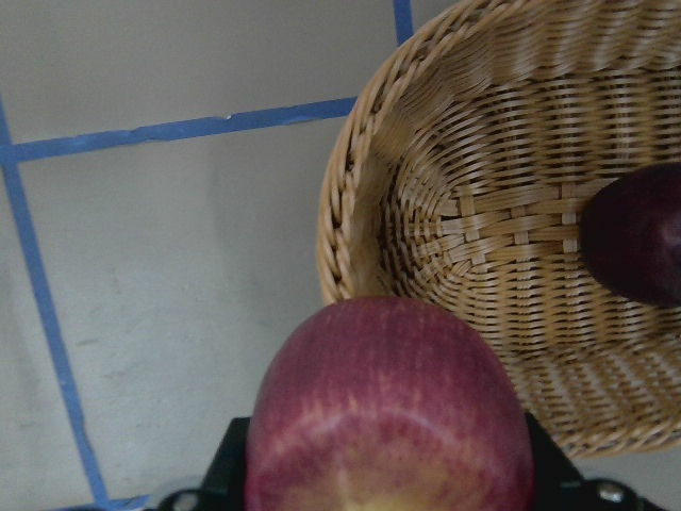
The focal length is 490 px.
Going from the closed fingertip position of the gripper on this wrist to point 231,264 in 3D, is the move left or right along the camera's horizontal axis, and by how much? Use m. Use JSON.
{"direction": "left", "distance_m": 0.081}

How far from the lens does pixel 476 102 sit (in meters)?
0.28

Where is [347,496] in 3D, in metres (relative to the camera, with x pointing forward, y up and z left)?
(0.108, -0.054, 0.000)

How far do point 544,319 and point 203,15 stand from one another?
27.2 centimetres

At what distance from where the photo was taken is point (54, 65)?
0.27 m

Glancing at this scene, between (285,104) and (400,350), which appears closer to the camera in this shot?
(400,350)

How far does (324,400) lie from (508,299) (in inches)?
8.71

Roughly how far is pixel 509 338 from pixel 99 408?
26.7 cm

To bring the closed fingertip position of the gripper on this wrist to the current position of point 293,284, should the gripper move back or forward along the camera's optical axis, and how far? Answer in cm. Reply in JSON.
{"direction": "forward", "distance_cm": 14.6}

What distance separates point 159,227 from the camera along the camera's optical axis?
11.52 inches

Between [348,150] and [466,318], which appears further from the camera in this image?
[466,318]

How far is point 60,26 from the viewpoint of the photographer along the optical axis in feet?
0.87

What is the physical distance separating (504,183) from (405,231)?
0.07 metres

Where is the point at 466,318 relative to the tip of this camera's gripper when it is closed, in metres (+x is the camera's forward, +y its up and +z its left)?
(0.152, 0.018, -0.065)

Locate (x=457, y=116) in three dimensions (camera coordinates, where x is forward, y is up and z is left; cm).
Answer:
(28.4, 7.8, -6.3)

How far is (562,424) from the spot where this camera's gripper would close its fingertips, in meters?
0.16

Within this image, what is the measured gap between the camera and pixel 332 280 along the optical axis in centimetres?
23.7

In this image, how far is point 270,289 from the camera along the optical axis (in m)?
0.31

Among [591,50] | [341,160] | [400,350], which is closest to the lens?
[400,350]

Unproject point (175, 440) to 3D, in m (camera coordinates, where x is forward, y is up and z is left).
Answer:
(0.325, -0.124, 0.114)

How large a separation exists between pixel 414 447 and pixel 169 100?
0.24 m

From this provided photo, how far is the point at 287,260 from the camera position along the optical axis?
302 millimetres

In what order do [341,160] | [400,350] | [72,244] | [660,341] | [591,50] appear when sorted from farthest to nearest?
[660,341]
[72,244]
[591,50]
[341,160]
[400,350]

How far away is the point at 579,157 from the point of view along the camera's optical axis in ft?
0.96

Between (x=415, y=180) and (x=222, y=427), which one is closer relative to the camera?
(x=415, y=180)

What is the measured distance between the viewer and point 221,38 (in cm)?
27.2

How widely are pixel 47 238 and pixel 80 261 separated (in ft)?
0.07
